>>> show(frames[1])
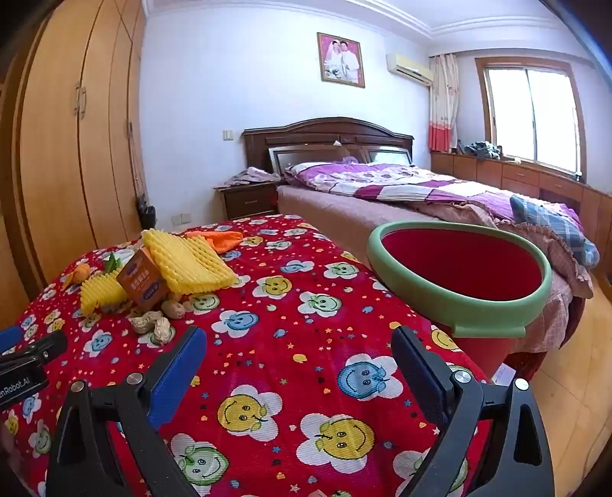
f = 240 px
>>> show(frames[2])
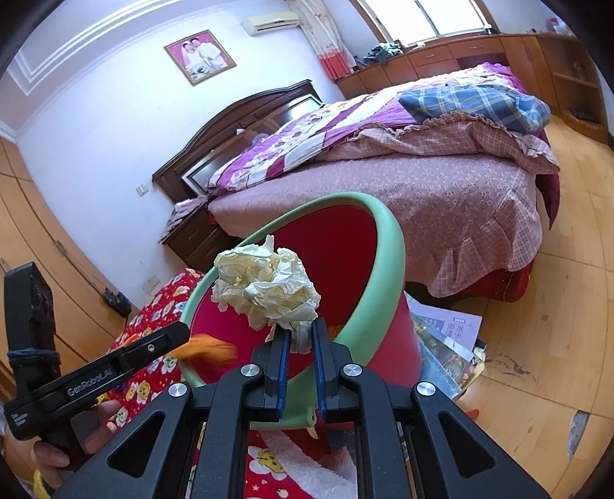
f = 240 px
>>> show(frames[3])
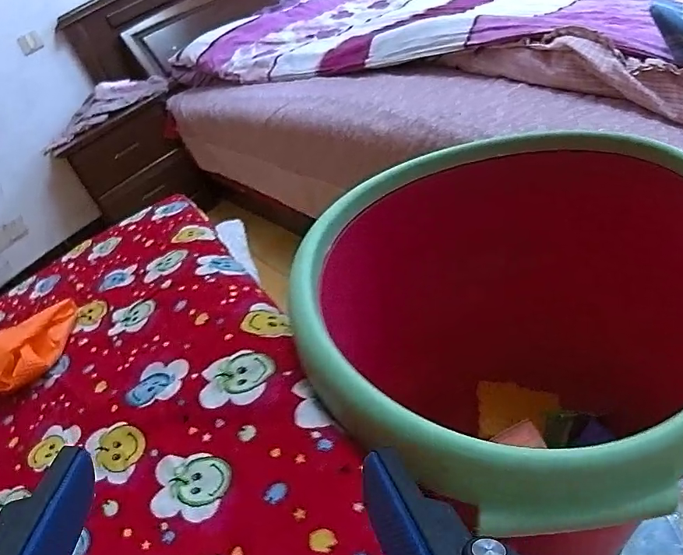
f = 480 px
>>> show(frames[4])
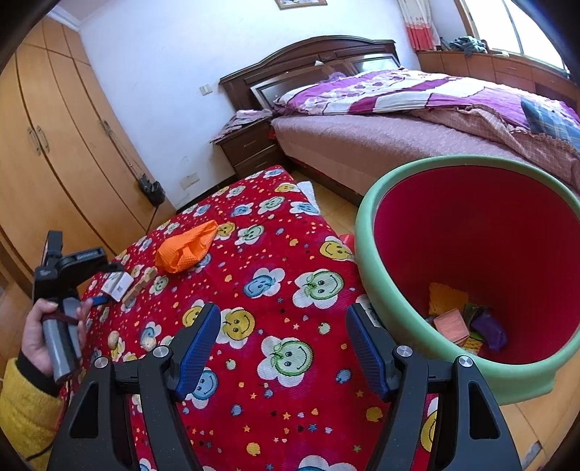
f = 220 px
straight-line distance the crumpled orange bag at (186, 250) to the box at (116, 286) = 16.5 cm
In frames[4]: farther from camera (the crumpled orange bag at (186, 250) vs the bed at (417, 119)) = the bed
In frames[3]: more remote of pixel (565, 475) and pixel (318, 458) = pixel (318, 458)
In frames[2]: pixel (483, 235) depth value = 34.3 cm
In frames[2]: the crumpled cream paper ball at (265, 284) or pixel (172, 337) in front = the crumpled cream paper ball at (265, 284)
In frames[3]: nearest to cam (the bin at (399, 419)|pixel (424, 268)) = the bin at (399, 419)
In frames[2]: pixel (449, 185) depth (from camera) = 36.6 cm
